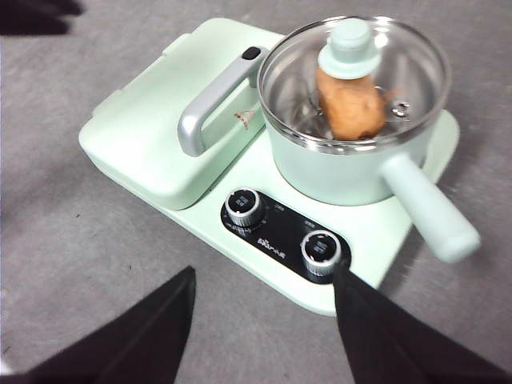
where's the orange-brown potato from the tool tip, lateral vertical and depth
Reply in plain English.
For the jaws to reach the orange-brown potato, they need to travel 2.9 in to the right, 1.2 in up and 7.9 in forward.

